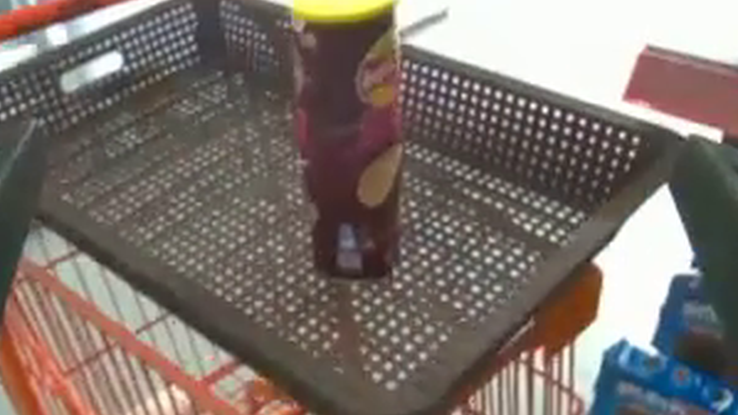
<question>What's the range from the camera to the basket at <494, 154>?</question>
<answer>about 693mm</answer>
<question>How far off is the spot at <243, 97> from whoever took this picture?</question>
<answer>about 779mm</answer>
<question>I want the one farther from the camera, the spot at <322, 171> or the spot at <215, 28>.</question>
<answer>the spot at <215, 28></answer>
